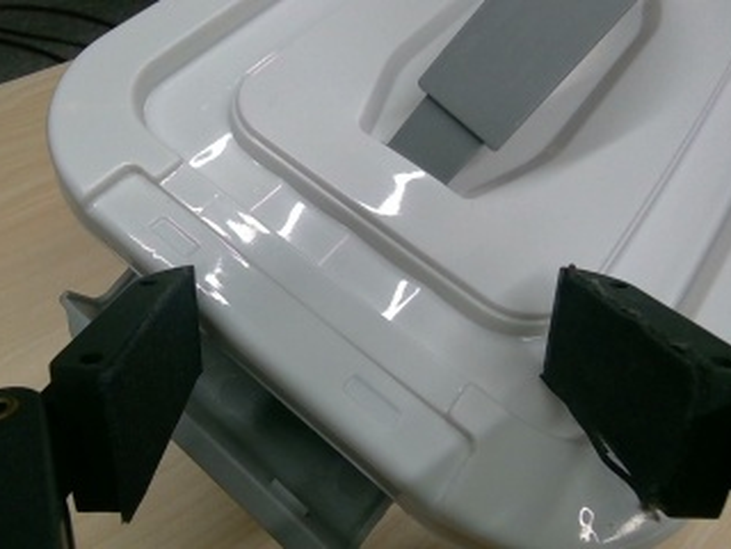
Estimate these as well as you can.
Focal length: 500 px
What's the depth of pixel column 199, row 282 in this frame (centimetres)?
Maybe 9.6 centimetres.
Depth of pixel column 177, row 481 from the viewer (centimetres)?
I'd say 19.7 centimetres.
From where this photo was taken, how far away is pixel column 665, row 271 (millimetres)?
It's about 120 millimetres away.
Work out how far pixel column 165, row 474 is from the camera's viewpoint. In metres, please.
Maybe 0.198 metres.
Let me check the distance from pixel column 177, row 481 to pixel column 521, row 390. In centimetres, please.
They're about 15.7 centimetres apart.
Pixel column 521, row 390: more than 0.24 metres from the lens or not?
nope
